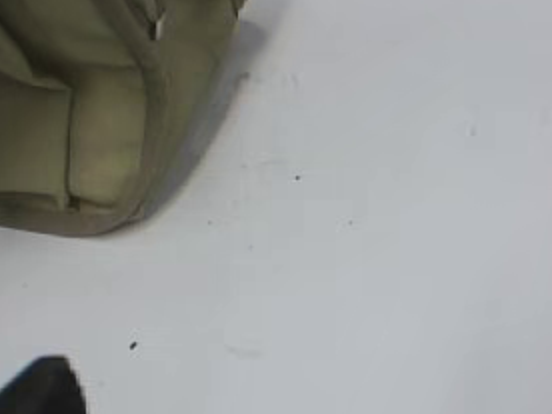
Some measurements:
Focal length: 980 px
From where the picture was taken, the point at (441, 325) is about 36.0 centimeters away.
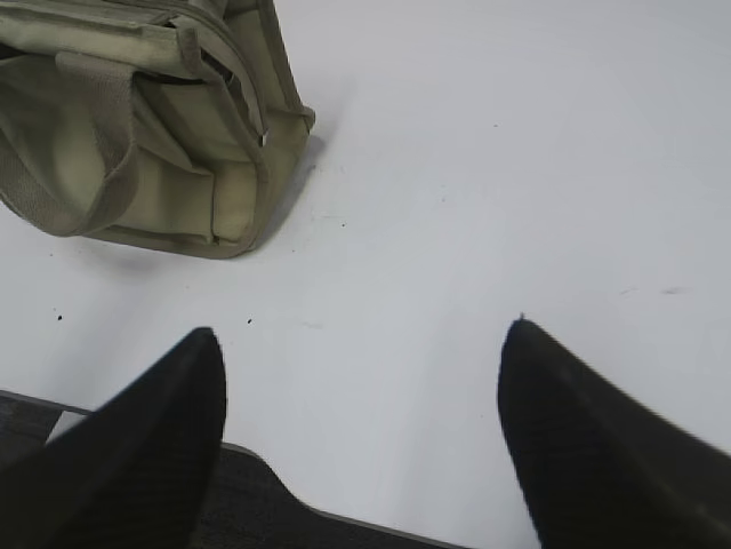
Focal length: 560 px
From where the picture was taken, the point at (346, 211) is about 41.6 centimeters away.
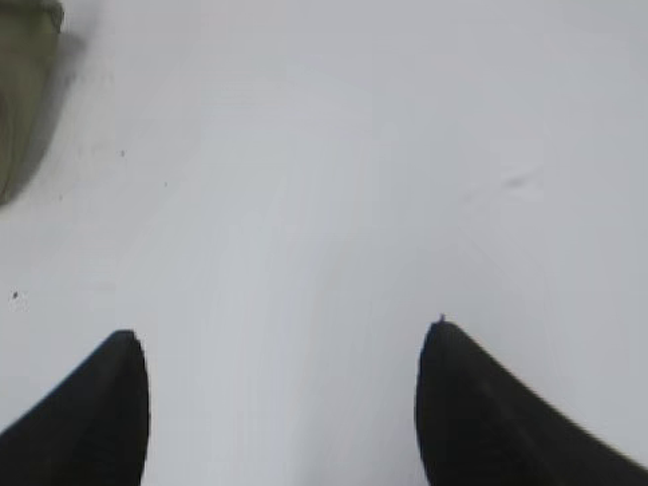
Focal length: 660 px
From where the picture was taken, the point at (150, 217) is about 35.1 centimeters away.
